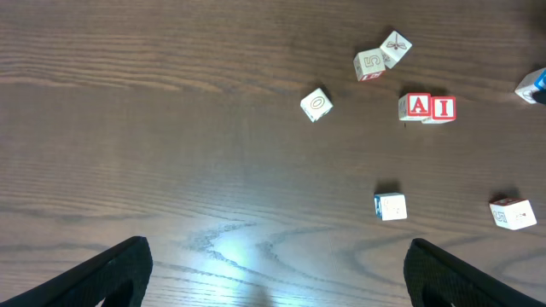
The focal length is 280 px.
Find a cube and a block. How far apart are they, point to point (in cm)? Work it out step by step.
Cube: at (368, 60), depth ≈ 35.4 cm
Block: at (510, 209), depth ≈ 33.7 cm
Offset in the image plane ≈ 25.3 cm
Depth offset = 35.4 - 33.7 = 1.7 cm
Straight-line distance = √(offset in the image plane² + depth offset²) = √(25.3² + 1.7²) = 25.4 cm
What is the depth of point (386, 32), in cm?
38.5
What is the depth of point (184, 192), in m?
0.39
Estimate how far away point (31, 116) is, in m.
0.41
